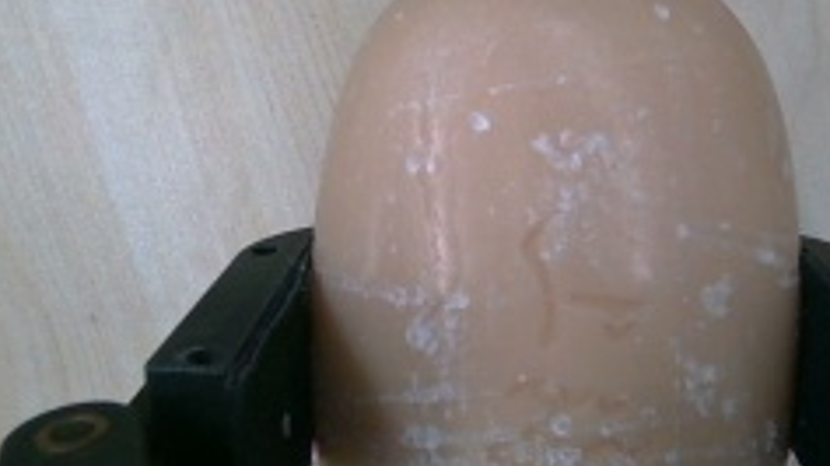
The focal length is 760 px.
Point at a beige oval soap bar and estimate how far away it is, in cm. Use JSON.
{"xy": [558, 247], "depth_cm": 7.3}
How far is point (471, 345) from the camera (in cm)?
7.4
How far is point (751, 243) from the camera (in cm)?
7.9
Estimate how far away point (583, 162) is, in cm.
7.5
